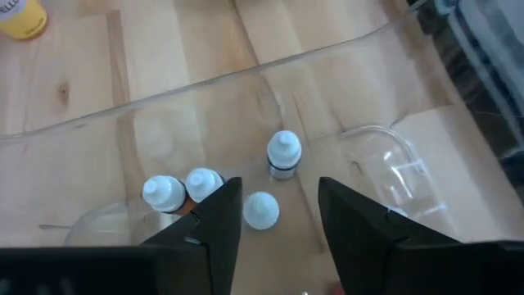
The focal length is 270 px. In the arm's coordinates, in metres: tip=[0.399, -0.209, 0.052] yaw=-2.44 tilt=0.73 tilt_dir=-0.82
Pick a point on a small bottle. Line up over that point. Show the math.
Small bottle: at (284, 147)
Where the gripper would land: (282, 210)
Offset right in the image ≈ 0.000 m
Offset up in the image ≈ 0.025 m
Image right, in the arm's axes = (cos(yaw), sin(yaw)) = (cos(-2.44), sin(-2.44)) = (-0.764, -0.645)
Image up, in the arm's axes = (-sin(yaw), cos(yaw)) = (0.645, -0.764)
Move = offset right × image right + offset up × image up = 0.000 × (-0.764, -0.645) + 0.025 × (0.645, -0.764) = (0.016, -0.019) m
Goal = tip + move = (0.399, -0.209) + (0.016, -0.019) = (0.415, -0.228) m
Length of the move = √(0.016² + (-0.019)²) = 0.025 m
Lined up before the move (within 0.02 m)? 0.025 ≥ 0.02, so no
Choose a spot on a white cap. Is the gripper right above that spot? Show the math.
White cap: at (260, 205)
Where the gripper would land: (282, 210)
Offset right in the image ≈ -0.011 m
Offset up in the image ≈ -0.002 m
Image right, in the arm's axes = (cos(yaw), sin(yaw)) = (cos(-2.44), sin(-2.44)) = (-0.764, -0.645)
Image up, in the arm's axes = (-sin(yaw), cos(yaw)) = (0.645, -0.764)
Move = offset right × image right + offset up × image up = -0.011 × (-0.764, -0.645) + (-0.002) × (0.645, -0.764) = (0.007, 0.009) m
Goal = tip + move = (0.399, -0.209) + (0.007, 0.009) = (0.406, -0.200) m
Length of the move = √(0.007² + 0.009²) = 0.011 m
Lined up (within 0.02 m)? 0.011 < 0.02, so yes
